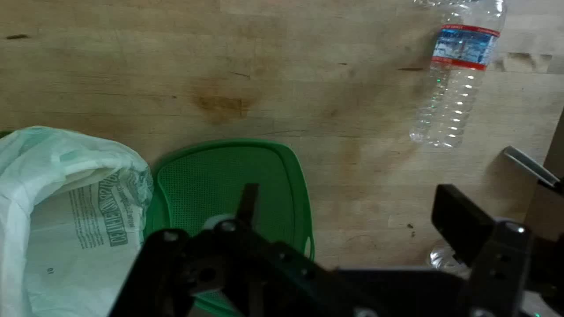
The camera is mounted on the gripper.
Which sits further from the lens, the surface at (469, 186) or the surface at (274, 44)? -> The surface at (469, 186)
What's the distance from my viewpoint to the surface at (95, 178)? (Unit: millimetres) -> 313 mm
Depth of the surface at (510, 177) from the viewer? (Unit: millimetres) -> 485 mm
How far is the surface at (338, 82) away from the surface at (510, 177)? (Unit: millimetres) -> 310 mm
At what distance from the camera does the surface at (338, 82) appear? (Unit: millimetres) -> 402 mm
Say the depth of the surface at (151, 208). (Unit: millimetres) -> 414 mm
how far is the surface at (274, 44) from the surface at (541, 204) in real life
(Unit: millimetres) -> 474 mm
